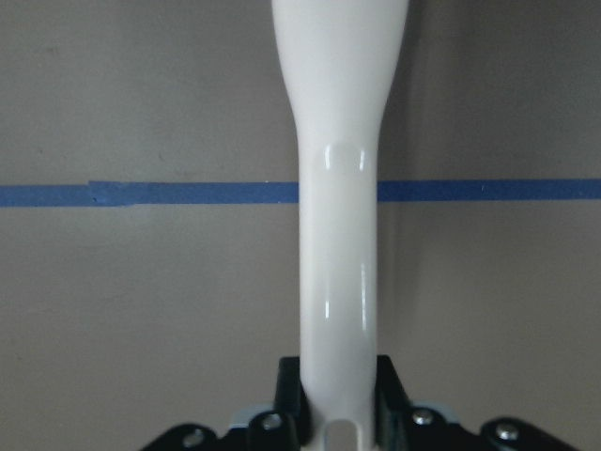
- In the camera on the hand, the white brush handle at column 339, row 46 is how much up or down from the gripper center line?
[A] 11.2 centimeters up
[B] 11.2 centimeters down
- A
